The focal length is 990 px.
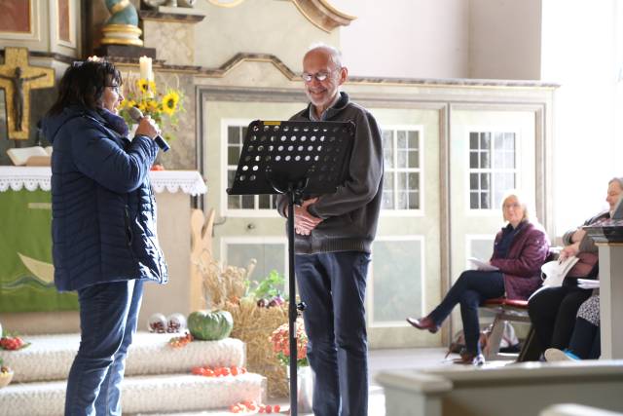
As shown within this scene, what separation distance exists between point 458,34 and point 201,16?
2.91 m

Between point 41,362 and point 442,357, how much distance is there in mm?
3597

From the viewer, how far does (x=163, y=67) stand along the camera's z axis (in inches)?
287

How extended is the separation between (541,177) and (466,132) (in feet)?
2.47

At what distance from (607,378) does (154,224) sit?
2161mm

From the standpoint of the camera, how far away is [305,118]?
392cm

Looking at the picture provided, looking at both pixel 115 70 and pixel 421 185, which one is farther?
pixel 421 185

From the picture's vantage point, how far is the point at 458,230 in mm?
8266

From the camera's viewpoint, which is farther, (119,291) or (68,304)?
(68,304)

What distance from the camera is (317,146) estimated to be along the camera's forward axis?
344cm

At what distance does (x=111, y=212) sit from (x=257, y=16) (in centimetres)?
462

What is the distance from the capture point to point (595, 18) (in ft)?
28.2

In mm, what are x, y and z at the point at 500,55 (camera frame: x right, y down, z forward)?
(1727, -1394, 8992)

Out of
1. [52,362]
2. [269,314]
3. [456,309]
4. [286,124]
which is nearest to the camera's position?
[286,124]

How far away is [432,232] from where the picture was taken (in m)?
8.23

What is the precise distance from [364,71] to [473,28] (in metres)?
1.21

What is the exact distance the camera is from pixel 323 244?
144 inches

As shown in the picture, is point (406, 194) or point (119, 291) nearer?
point (119, 291)

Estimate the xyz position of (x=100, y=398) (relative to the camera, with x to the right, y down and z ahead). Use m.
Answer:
(-0.75, 0.68, 3.50)

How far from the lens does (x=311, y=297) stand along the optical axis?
3.74 meters

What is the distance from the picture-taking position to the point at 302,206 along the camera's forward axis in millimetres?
3693

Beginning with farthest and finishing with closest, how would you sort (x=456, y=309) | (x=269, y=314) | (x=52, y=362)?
(x=456, y=309) → (x=269, y=314) → (x=52, y=362)

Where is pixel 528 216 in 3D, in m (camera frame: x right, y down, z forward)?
(1.58, 0.06, 7.17)
